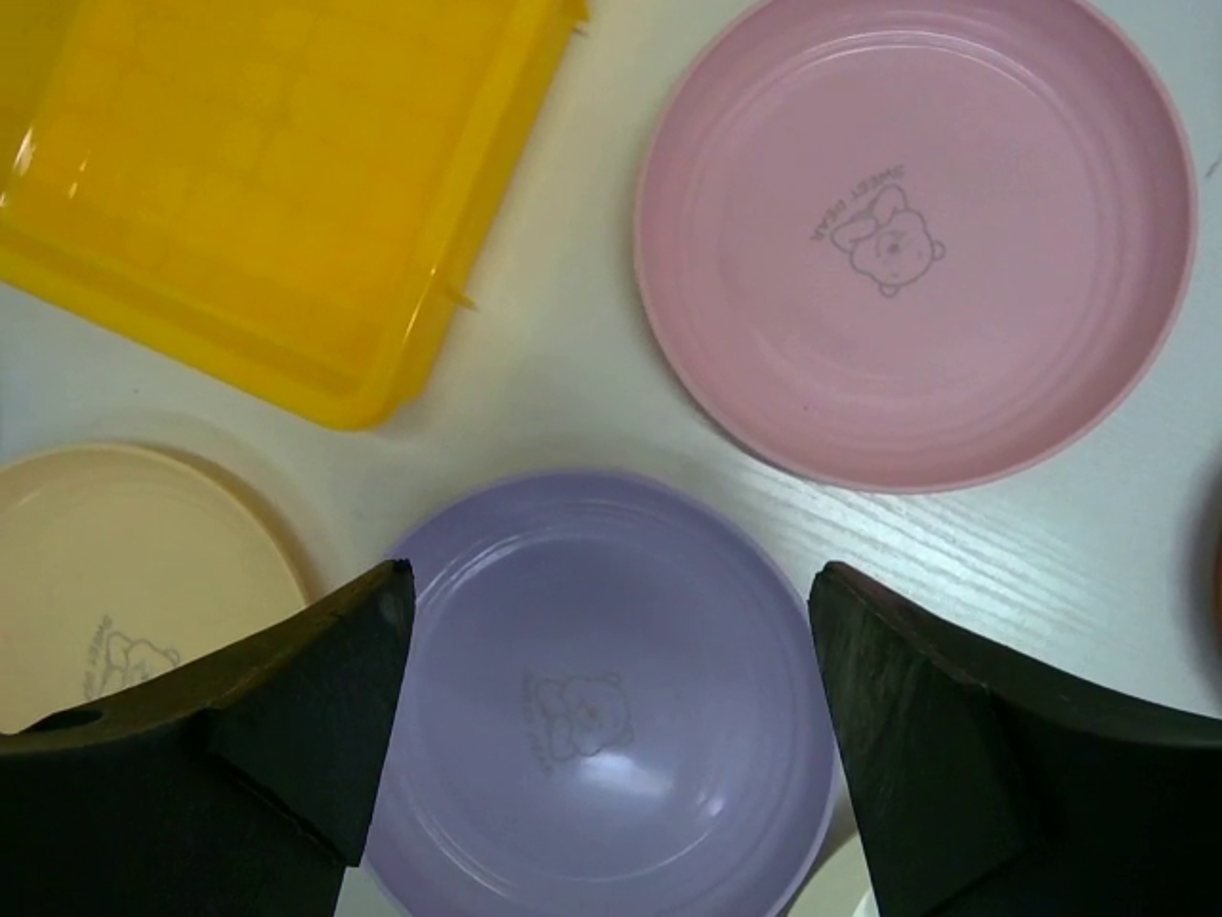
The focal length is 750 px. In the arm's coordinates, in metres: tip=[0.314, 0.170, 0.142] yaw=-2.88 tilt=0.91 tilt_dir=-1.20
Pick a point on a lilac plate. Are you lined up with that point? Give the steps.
Lilac plate: at (611, 707)
Where the gripper would land if lowered straight down: (664, 539)
Error right in the image ≈ -0.022 m
Error up in the image ≈ -0.068 m
Image right, in the arm's axes = (cos(yaw), sin(yaw)) = (cos(-2.88), sin(-2.88)) = (-0.966, -0.259)
Image up, in the arm's axes = (-sin(yaw), cos(yaw)) = (0.259, -0.966)
Move = error right × image right + error up × image up = -0.022 × (-0.966, -0.259) + (-0.068) × (0.259, -0.966) = (0.004, 0.071) m
Goal = tip + move = (0.314, 0.170) + (0.004, 0.071) = (0.318, 0.241) m
Length of the move = √(0.004² + 0.071²) = 0.071 m
Lined up (within 0.02 m)? 0.071 ≥ 0.02, so no
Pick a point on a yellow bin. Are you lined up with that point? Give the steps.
Yellow bin: at (249, 172)
Where the gripper would land if lowered straight down: (664, 539)
Error right in the image ≈ -0.179 m
Error up in the image ≈ 0.159 m
Image right, in the arm's axes = (cos(yaw), sin(yaw)) = (cos(-2.88), sin(-2.88)) = (-0.966, -0.259)
Image up, in the arm's axes = (-sin(yaw), cos(yaw)) = (0.259, -0.966)
Move = error right × image right + error up × image up = -0.179 × (-0.966, -0.259) + 0.159 × (0.259, -0.966) = (0.214, -0.107) m
Goal = tip + move = (0.314, 0.170) + (0.214, -0.107) = (0.528, 0.063) m
Length of the move = √(0.214² + (-0.107)²) = 0.239 m
Lined up (within 0.02 m)? 0.239 ≥ 0.02, so no
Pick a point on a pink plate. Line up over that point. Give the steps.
Pink plate: at (917, 230)
Where the gripper would land if lowered straight down: (664, 539)
Error right in the image ≈ 0.100 m
Error up in the image ≈ 0.120 m
Image right, in the arm's axes = (cos(yaw), sin(yaw)) = (cos(-2.88), sin(-2.88)) = (-0.966, -0.259)
Image up, in the arm's axes = (-sin(yaw), cos(yaw)) = (0.259, -0.966)
Move = error right × image right + error up × image up = 0.100 × (-0.966, -0.259) + 0.120 × (0.259, -0.966) = (-0.066, -0.142) m
Goal = tip + move = (0.314, 0.170) + (-0.066, -0.142) = (0.248, 0.028) m
Length of the move = √((-0.066)² + (-0.142)²) = 0.157 m
Lined up before moving (within 0.02 m)? 0.157 ≥ 0.02, so no
